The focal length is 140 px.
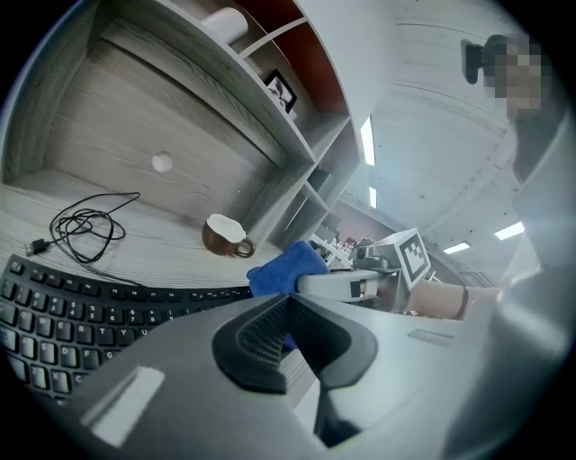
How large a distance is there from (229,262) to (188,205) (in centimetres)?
20.5

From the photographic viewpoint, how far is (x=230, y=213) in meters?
0.437

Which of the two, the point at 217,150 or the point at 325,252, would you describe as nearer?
the point at 217,150

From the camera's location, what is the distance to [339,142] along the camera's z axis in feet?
1.681

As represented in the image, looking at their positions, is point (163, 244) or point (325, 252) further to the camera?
point (325, 252)

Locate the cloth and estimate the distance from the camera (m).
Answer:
(283, 270), 0.168 m

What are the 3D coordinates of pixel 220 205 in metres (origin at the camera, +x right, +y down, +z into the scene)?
(-0.208, -0.069, 0.399)

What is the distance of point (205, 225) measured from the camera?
10.89 inches

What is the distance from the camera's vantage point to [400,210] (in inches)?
132.22

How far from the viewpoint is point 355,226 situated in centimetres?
484.6

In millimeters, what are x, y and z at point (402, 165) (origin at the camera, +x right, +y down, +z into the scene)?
(2315, -1229, 2076)

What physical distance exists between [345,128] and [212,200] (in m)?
0.527

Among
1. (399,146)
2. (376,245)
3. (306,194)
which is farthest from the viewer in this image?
(399,146)

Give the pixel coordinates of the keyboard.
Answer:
[73, 315]

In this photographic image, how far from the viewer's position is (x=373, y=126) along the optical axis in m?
1.807

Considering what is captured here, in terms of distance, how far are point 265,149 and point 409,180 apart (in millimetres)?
3363

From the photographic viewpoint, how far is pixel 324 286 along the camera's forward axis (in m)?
0.148

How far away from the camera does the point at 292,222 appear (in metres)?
0.682

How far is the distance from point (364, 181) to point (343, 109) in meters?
3.977
